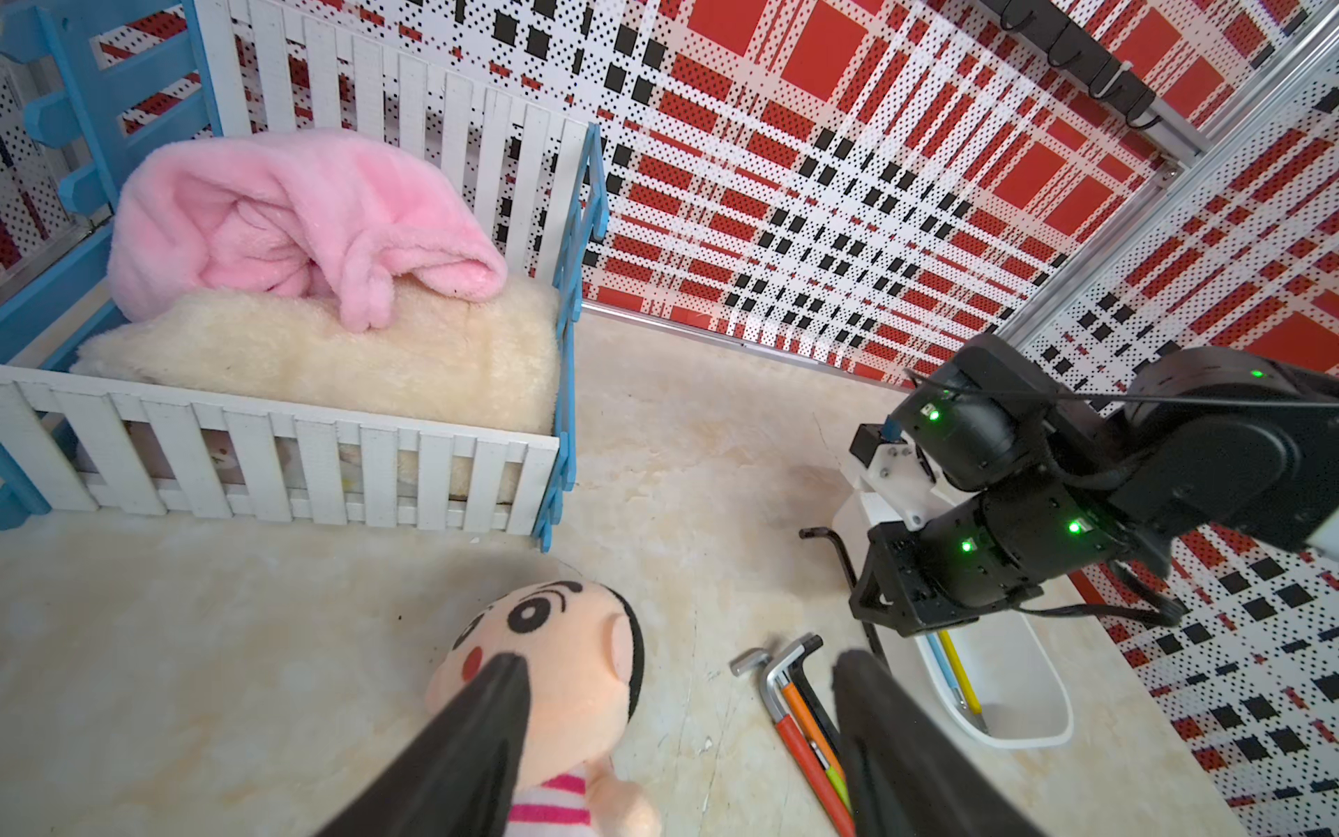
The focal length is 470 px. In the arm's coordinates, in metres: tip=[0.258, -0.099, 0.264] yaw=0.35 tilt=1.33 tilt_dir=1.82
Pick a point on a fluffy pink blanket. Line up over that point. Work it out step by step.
Fluffy pink blanket: at (289, 219)
Spot straight below the gripper: below the picture
Error right in the picture ~ -0.208 m
Error up in the picture ~ 0.240 m
Picture right, in the arm's axes = (cos(yaw), sin(yaw)) = (cos(0.35), sin(0.35)) = (0.939, 0.343)
Picture up, in the arm's axes = (-sin(yaw), cos(yaw)) = (-0.343, 0.939)
Move = error right * picture right + error up * picture up = -0.208 * (0.939, 0.343) + 0.240 * (-0.343, 0.939) = (-0.278, 0.154) m
Goal = tip + move = (0.258, -0.099) + (-0.278, 0.154) = (-0.020, 0.055) m
Length of the move = sqrt((-0.278)**2 + 0.154**2) = 0.318 m
Lined up to begin with (within 0.02 m)? 0.318 >= 0.02, so no
